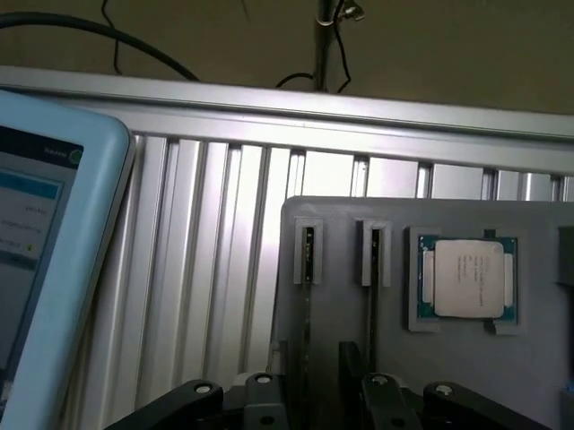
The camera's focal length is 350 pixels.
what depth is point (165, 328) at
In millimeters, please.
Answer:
About 217 mm.
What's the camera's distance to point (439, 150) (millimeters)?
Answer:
About 216 mm.
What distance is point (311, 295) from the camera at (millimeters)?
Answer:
About 208 mm.
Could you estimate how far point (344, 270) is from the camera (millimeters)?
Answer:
About 208 mm.
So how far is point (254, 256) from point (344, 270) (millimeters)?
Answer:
About 56 mm.
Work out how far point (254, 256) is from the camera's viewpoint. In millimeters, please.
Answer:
About 219 mm.
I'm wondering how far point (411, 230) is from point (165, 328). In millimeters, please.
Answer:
About 158 mm.
